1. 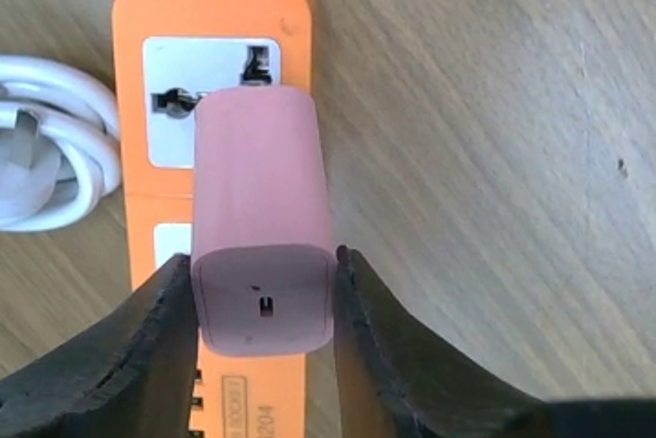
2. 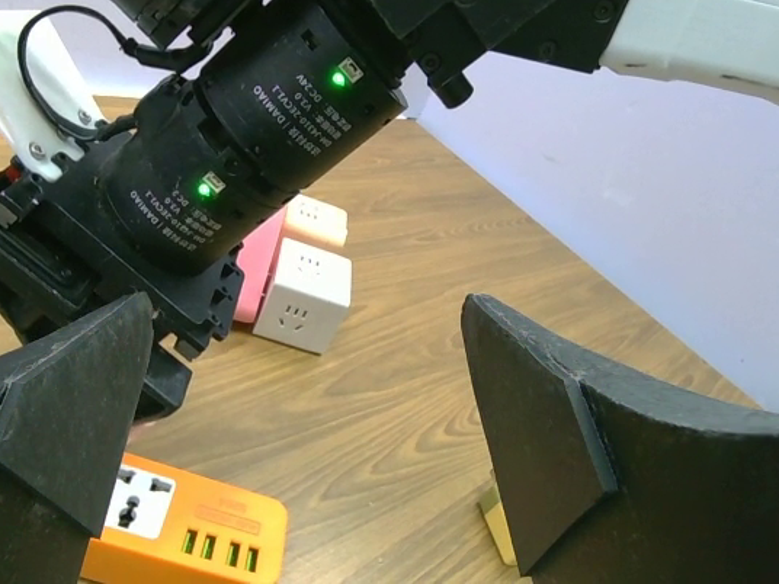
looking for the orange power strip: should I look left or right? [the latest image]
left
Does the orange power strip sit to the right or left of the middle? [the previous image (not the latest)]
left
